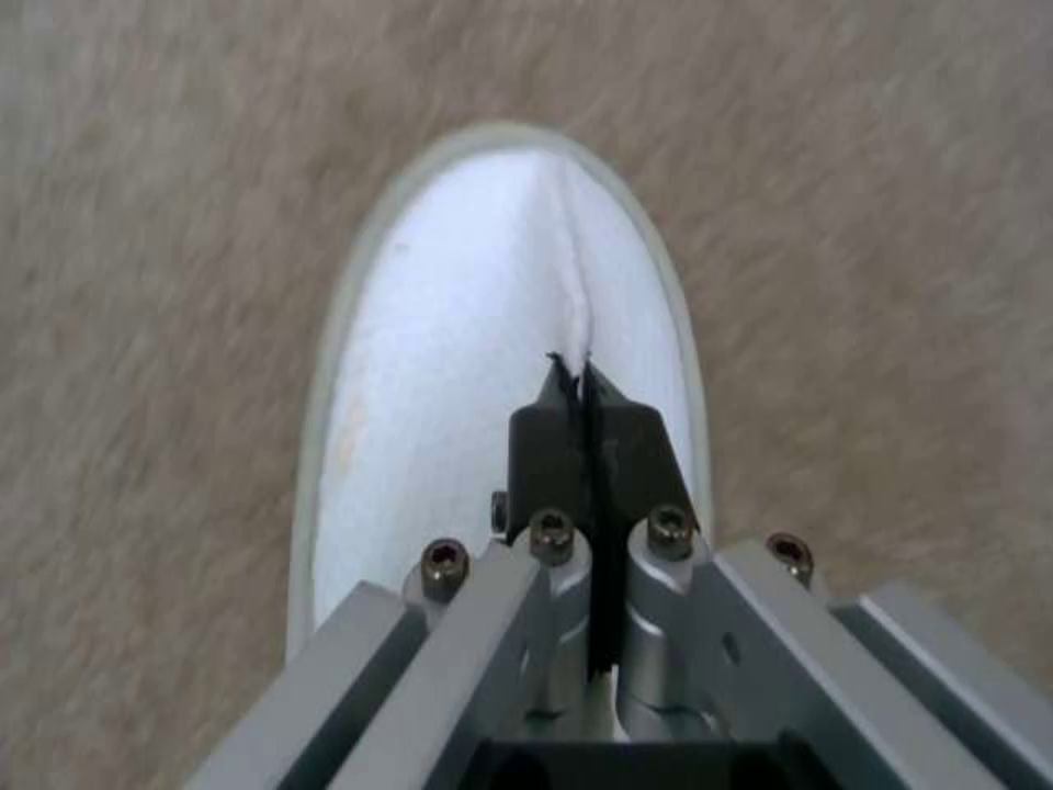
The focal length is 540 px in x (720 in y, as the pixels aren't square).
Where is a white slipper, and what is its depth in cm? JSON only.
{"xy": [472, 328], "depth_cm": 15.7}
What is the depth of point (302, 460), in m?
0.152
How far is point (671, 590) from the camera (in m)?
0.086
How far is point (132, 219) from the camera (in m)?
0.164
